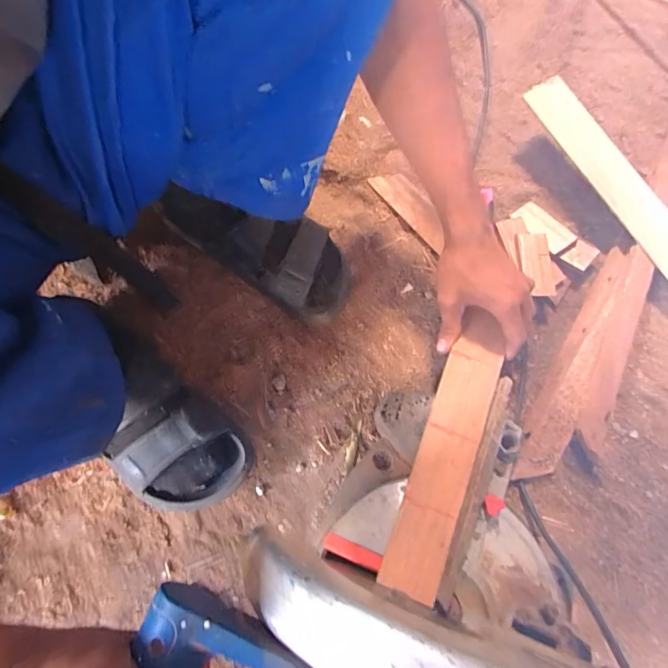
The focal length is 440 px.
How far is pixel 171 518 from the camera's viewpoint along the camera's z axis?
0.456m

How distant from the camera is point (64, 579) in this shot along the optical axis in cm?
43.6

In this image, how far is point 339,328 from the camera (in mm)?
521

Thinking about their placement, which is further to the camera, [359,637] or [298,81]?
[298,81]

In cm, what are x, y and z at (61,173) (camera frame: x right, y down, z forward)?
(-19.7, -11.6, 31.5)

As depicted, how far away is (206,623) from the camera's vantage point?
24.5 cm

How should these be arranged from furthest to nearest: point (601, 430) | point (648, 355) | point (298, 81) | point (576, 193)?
1. point (576, 193)
2. point (648, 355)
3. point (601, 430)
4. point (298, 81)

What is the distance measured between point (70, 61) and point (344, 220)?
357 millimetres

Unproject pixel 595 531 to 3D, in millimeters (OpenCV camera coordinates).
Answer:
(279, 211, 464)

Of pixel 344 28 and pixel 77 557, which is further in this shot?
pixel 77 557

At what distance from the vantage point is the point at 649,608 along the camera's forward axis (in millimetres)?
443

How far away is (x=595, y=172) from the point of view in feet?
1.737

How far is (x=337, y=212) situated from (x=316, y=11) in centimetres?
35.9

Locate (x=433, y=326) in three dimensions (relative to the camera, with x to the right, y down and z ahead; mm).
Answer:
(122, -9, 530)

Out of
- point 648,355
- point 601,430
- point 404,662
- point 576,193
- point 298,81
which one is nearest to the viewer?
point 404,662

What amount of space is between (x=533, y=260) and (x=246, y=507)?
43.2 cm

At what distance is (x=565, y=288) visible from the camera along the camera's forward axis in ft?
1.789

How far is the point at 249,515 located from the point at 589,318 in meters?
0.449

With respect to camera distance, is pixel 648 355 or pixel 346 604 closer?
pixel 346 604

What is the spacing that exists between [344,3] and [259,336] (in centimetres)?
34.9

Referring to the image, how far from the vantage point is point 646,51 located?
64.7cm

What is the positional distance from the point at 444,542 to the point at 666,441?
294 mm

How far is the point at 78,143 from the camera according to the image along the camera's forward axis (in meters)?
0.300
